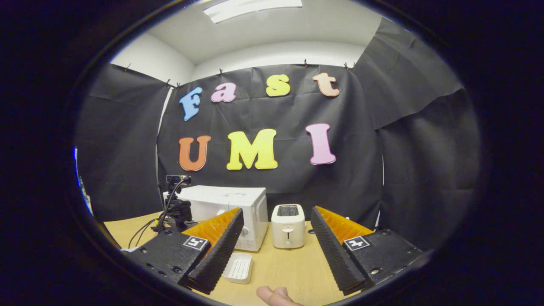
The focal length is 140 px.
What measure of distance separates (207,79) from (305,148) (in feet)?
3.749

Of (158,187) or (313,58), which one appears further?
(313,58)

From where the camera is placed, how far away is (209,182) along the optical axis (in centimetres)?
89.1

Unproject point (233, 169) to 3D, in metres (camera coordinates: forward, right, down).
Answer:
(0.911, -0.275, 0.109)

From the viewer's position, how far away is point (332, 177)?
2.575ft

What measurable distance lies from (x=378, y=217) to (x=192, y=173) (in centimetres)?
142.2

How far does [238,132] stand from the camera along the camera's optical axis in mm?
953

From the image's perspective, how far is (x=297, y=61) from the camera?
3.351 ft

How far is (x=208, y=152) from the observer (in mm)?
926

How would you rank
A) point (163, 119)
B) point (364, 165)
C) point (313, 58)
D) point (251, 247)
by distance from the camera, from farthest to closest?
1. point (313, 58)
2. point (163, 119)
3. point (364, 165)
4. point (251, 247)

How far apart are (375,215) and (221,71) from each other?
1.899m

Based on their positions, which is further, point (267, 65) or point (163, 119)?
point (267, 65)

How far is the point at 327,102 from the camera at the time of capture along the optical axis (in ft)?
2.838

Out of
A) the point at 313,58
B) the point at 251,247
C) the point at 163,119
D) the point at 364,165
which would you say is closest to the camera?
the point at 251,247

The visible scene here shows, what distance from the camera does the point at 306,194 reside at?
804mm

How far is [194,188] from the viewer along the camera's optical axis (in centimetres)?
64.6

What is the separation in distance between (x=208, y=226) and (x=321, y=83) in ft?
3.845

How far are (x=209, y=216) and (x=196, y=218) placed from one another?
0.255ft

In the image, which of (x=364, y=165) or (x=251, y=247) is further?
(x=364, y=165)

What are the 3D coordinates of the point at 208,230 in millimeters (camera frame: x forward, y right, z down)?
(91, -56, 74)

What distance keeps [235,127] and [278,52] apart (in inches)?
46.98

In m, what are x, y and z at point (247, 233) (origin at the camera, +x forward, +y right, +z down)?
(0.390, -0.088, 0.304)
